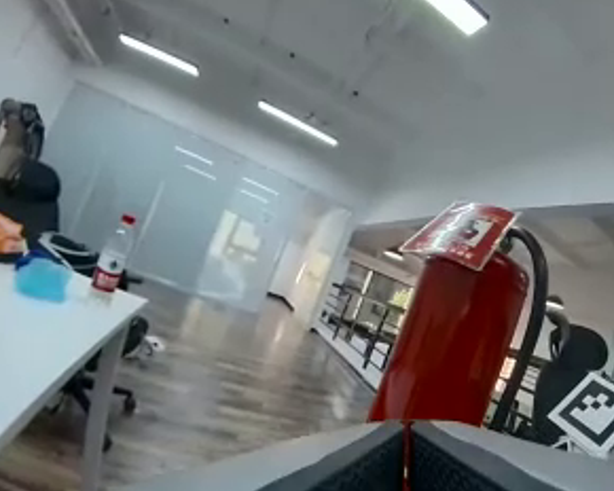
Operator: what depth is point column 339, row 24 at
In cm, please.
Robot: 346.9 centimetres
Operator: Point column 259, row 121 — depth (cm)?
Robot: 557.2 centimetres
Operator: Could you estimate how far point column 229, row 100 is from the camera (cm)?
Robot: 544.9 centimetres
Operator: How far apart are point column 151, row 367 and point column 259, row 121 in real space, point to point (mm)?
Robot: 4468 millimetres
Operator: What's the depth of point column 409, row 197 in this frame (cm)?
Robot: 435.4 centimetres
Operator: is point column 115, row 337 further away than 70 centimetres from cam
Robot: yep
